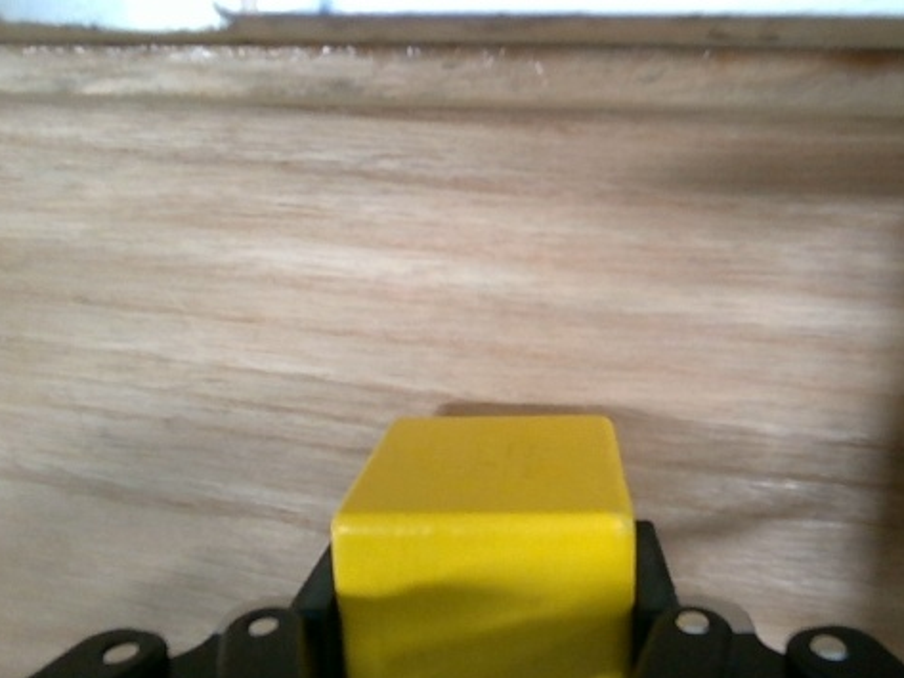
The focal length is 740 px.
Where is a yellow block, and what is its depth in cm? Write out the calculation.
Location: (484, 539)
Edges: (337, 590), (633, 590)
Size in pixels = 633 - 337 = 296 px
Physical size ~ 4.7 cm
Distance from the camera = focal length * physical size / size in pixels = 740 * 4.7 / 296 = 11.8 cm
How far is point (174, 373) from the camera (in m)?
0.186
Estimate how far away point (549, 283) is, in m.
0.171
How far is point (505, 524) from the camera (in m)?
0.116
